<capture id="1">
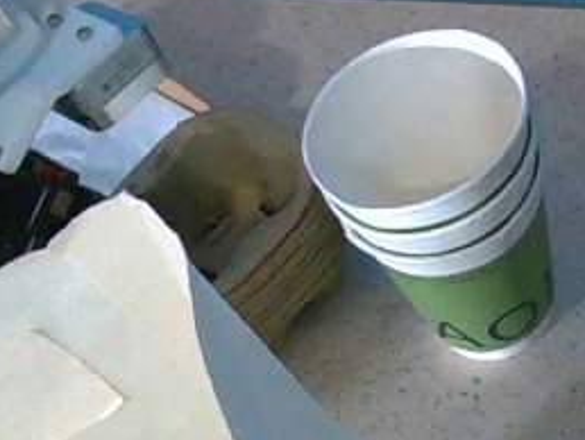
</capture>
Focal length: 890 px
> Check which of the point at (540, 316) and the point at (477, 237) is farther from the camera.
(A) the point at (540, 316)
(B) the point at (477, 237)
(A)
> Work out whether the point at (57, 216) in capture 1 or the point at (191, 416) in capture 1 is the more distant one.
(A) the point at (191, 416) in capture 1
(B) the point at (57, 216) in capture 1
(B)
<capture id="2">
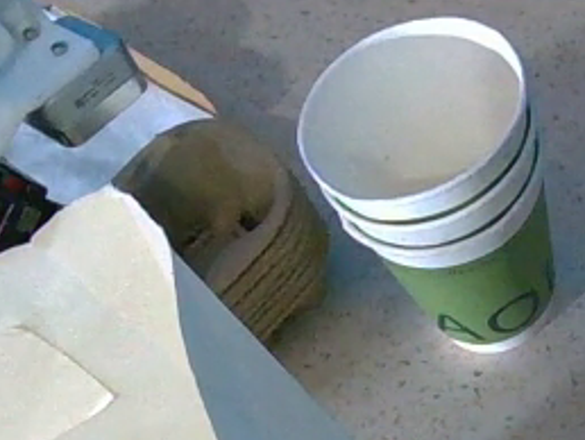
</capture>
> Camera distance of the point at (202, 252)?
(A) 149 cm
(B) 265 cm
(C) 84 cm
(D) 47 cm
(D)
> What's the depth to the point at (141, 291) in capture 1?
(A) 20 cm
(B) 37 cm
(A)
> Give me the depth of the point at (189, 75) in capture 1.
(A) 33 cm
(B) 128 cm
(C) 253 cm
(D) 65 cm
(D)
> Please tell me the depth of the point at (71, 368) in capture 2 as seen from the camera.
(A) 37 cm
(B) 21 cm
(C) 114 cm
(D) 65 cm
(B)
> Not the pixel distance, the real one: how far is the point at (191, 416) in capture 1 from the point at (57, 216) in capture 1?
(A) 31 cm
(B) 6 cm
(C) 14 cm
(C)
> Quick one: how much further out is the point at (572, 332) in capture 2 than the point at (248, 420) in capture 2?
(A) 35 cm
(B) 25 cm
(B)
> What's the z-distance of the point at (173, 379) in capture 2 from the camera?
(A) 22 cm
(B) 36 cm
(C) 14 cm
(A)
